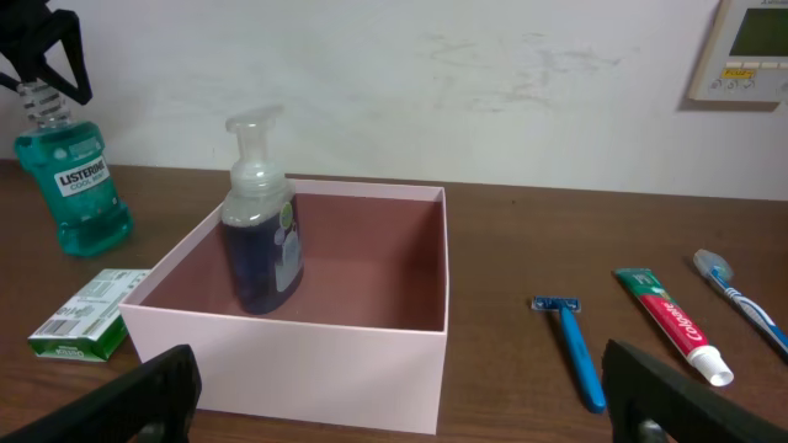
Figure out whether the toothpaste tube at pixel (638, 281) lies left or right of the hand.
right
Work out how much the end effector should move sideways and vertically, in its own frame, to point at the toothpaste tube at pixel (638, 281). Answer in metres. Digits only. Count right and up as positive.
0.242, -0.145
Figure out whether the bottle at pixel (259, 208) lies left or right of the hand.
left
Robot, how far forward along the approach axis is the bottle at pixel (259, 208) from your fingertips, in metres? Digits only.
0.216
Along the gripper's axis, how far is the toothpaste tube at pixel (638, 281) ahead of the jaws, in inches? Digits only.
10.3
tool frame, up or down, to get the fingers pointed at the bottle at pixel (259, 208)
down
